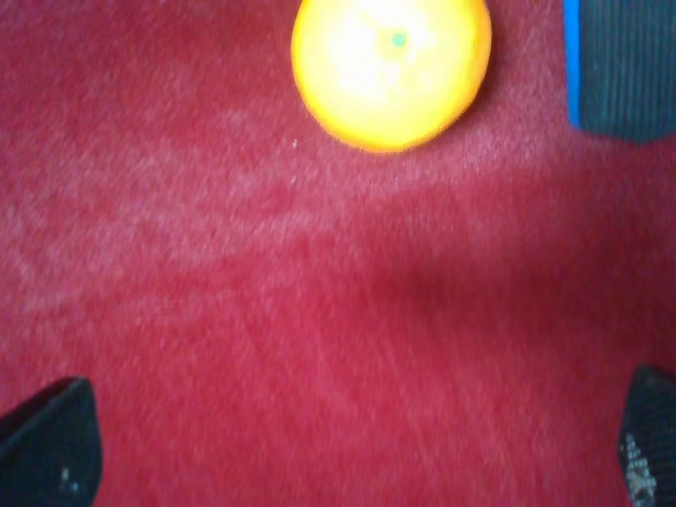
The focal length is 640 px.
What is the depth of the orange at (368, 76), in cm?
22.9
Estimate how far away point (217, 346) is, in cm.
30.3
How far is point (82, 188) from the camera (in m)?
0.285
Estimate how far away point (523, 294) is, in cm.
30.6
